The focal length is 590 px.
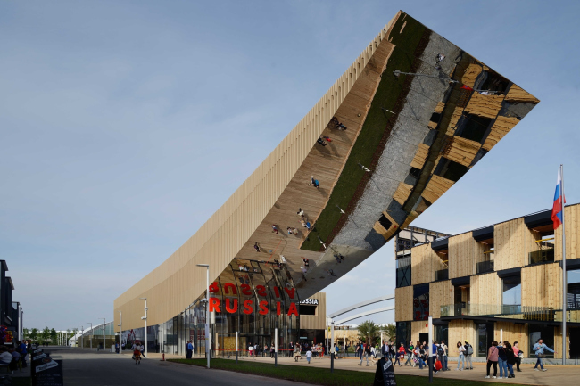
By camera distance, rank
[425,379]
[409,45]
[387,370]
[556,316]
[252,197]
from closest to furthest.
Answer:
[387,370] → [425,379] → [409,45] → [556,316] → [252,197]

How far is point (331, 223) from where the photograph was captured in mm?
45656

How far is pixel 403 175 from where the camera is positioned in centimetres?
4072

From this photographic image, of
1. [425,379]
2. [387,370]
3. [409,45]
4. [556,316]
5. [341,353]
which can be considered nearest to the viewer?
[387,370]

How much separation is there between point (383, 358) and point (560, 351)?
28011 millimetres

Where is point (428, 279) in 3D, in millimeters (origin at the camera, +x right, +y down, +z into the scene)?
(12877, 8033, 54469)

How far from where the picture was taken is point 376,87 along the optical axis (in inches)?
1325

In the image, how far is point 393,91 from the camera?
3403 cm

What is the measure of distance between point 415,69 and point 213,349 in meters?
33.7

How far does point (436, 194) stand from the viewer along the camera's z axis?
42625 millimetres

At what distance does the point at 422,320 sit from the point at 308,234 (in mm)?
15746

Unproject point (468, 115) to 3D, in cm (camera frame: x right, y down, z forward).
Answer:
(1080, -469, 3544)

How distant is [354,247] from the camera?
4950 cm

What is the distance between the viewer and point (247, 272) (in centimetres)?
5266

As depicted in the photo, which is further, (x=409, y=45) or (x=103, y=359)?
(x=103, y=359)

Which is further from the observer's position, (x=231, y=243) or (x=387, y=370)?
(x=231, y=243)

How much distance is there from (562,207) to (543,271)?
6.01m

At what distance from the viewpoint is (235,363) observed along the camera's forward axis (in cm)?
4091

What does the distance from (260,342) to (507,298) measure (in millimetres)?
23311

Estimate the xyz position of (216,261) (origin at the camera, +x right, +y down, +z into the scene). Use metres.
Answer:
(-6.77, 6.31, 53.94)

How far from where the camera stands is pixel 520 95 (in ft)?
109

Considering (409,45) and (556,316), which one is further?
(556,316)

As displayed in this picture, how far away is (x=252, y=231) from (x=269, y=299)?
12412 mm
